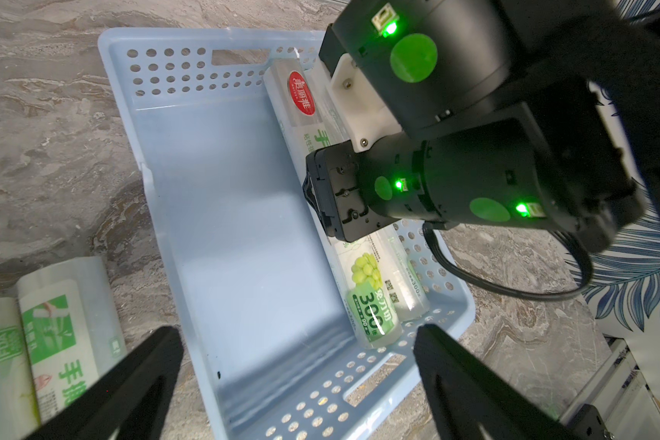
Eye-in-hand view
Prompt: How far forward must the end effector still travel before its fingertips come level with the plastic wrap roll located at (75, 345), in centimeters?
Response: 4.2

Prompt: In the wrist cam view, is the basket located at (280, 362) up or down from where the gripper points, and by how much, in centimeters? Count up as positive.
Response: -15.8

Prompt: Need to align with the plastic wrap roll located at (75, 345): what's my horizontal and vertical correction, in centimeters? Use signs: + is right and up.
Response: [-14.0, -6.2]

